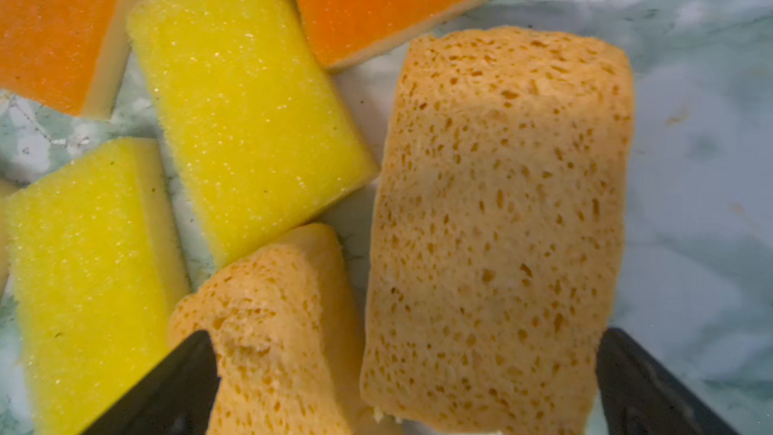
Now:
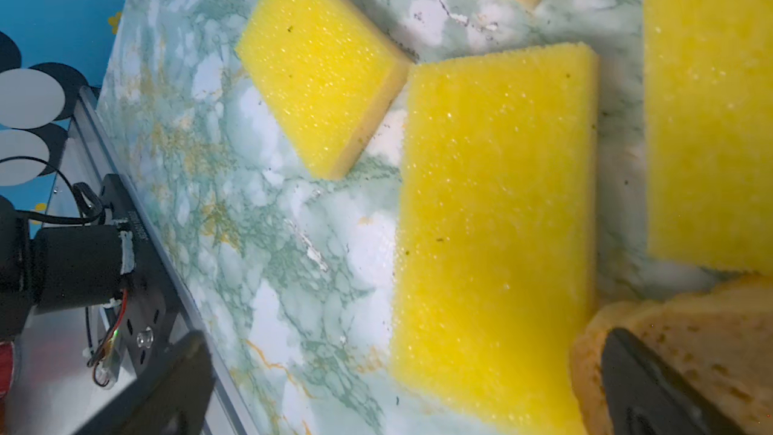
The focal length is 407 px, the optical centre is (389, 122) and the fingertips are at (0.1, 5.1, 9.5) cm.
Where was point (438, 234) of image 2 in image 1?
[55, 331]
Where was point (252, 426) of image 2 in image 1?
out of view
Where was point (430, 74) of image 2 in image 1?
[22, 199]
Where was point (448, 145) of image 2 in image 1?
[47, 252]
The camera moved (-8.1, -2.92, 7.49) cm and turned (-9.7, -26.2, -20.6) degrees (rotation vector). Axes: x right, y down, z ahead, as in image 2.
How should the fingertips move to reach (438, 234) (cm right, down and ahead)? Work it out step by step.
In image 1: (55, 331)
Lens distortion: small
Corrected for the turn = (55, 331) rotated by (9.7, 26.2, 20.6) degrees = (273, 148)
Parallax in x = 273 - 438 = -165 px
Pixels from centre = 273 - 389 = -116 px
Depth = (focal length * move right - pixels from centre * move ahead) / parallax = (407 * (-8.1) - (-116) * 7.49) / (-165) = (-3296.7 - (-868.84)) / (-165) = -2427.86 / (-165) = 14.7 cm
Right of the camera ~ 1.7 cm
Down from the camera ~ 3.8 cm
Offset = (right, down, depth) - fingertips = (1.7, 3.8, 14.7) - (0.1, 5.1, 9.5) = (1.6, -1.3, 5.2) cm
If I closed now, would that point be between the fingertips? no
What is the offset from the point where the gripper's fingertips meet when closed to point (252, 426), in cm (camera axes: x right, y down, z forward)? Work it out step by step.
In image 1: out of view, so can't triangulate
Estimated depth ~ 23.1 cm
Right of the camera ~ -7.9 cm
Down from the camera ~ 16.1 cm
Offset = (right, down, depth) - fingertips = (-7.9, 16.1, 23.1) - (0.1, 5.1, 9.5) = (-8.0, 11.0, 13.6) cm
If I closed now, would that point be between the fingertips? no
